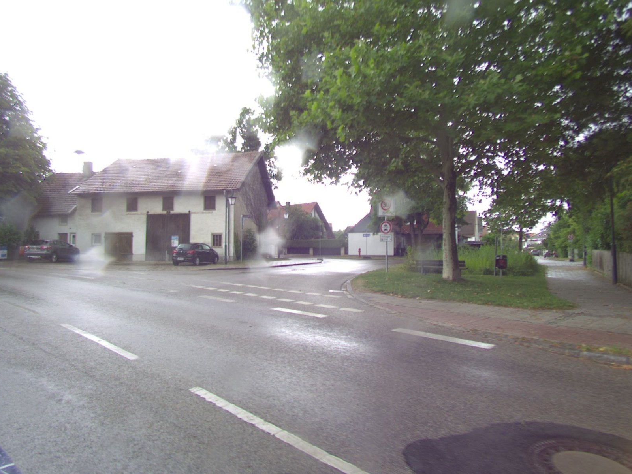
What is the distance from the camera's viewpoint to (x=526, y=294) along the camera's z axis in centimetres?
1058

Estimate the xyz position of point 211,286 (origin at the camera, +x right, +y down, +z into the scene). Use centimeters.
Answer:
(-349, 161, 1284)

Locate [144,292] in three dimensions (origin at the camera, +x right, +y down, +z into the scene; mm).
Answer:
(-5025, 1590, 11194)

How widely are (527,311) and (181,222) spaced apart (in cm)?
2546

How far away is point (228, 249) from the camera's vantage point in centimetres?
2839

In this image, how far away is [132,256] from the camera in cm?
2949

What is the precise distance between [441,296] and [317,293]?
3250mm

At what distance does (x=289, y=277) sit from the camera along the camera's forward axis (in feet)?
53.9

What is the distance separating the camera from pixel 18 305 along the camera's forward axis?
899cm

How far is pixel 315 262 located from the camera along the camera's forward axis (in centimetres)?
3096

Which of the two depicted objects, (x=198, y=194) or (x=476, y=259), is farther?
(x=198, y=194)

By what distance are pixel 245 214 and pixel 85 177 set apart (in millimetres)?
16473

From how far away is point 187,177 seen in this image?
100 feet

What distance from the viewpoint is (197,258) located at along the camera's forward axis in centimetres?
2462

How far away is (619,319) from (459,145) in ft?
23.5

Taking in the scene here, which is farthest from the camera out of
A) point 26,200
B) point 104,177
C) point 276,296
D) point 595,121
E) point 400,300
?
point 104,177

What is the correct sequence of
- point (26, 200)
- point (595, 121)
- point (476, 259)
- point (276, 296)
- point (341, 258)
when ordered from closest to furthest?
point (595, 121)
point (276, 296)
point (476, 259)
point (26, 200)
point (341, 258)

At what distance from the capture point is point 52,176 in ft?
102

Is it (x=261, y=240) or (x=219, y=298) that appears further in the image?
(x=261, y=240)

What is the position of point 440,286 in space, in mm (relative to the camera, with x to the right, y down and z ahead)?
(3687, 1444, 12077)

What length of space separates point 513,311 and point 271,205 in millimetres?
32558

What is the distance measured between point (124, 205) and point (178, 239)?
17.5 feet

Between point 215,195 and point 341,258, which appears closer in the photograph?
point 215,195
